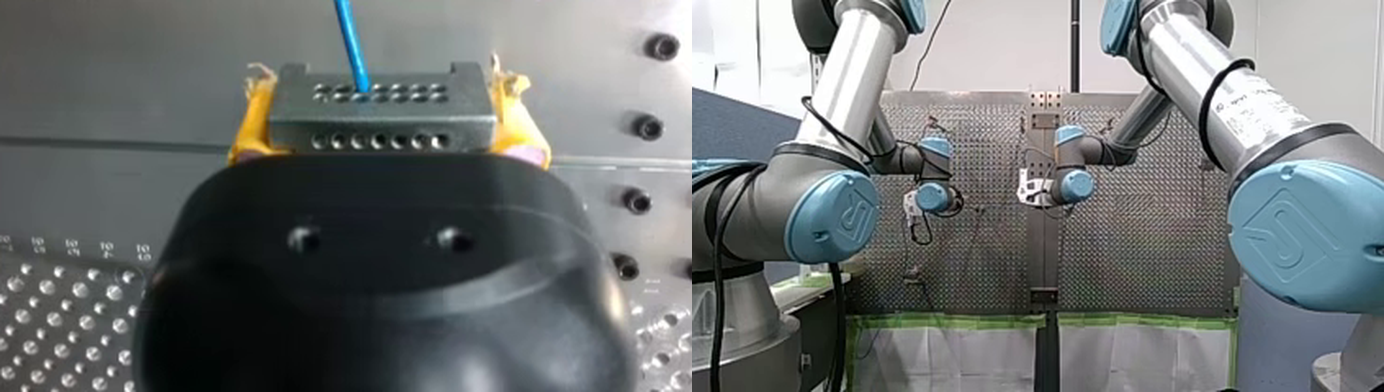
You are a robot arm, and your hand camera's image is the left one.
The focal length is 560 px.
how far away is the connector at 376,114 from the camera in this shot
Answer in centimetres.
approx. 11.9 centimetres
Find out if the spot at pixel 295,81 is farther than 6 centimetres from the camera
yes
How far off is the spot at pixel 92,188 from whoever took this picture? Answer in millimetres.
approx. 289 millimetres
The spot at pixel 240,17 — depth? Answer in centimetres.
approx. 24.6 centimetres
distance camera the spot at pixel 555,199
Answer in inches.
approx. 3.5 inches
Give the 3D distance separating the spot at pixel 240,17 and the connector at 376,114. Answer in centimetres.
approx. 15.0 centimetres
